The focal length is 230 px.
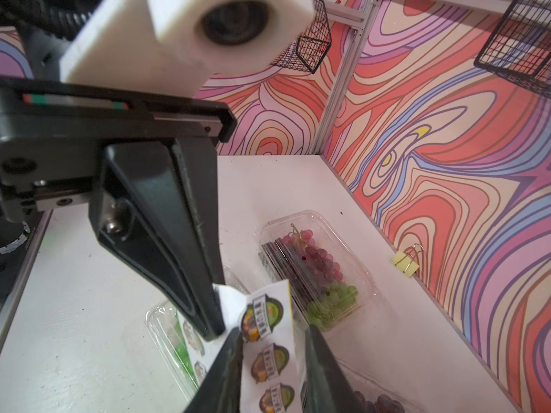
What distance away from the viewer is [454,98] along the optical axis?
18.89 inches

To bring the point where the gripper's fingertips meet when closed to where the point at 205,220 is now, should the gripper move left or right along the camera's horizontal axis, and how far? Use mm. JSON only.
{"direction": "left", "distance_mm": 33}

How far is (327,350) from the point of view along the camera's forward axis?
7.8cm

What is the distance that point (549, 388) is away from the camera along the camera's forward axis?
375mm

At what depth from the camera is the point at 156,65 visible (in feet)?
0.299

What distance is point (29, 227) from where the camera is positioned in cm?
40.3

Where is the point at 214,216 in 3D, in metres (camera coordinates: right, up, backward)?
(-0.029, -0.005, -0.110)

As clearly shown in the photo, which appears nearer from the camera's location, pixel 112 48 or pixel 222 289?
pixel 112 48

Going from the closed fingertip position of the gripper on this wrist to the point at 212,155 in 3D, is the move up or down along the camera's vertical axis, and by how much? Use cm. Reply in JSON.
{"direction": "up", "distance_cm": 7.5}

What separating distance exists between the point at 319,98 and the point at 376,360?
0.685m

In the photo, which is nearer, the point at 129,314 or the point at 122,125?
the point at 122,125

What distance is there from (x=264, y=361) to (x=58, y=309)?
15.64 inches

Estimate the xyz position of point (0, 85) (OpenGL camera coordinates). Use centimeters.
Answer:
(-8.8, 3.6, -7.4)

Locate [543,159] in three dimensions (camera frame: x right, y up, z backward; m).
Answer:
(0.432, 0.070, -0.371)

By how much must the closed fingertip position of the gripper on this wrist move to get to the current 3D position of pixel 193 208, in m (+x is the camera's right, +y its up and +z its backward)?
(-0.038, 0.050, -0.008)

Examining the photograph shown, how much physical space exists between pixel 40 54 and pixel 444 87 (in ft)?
2.087

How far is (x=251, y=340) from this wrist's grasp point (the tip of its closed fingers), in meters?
0.011

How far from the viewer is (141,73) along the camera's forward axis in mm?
94

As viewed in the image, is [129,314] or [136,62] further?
[129,314]

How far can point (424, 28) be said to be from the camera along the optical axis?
0.527 m

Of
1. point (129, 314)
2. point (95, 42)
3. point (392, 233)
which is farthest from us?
point (392, 233)

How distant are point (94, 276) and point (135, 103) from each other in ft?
1.277

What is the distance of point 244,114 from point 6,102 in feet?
2.245

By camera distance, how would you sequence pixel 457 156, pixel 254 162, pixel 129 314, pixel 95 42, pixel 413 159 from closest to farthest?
pixel 95 42
pixel 129 314
pixel 457 156
pixel 413 159
pixel 254 162

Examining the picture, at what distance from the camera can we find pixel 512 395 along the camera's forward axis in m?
0.418

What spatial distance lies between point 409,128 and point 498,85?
17.0 centimetres

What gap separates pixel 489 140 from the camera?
432mm
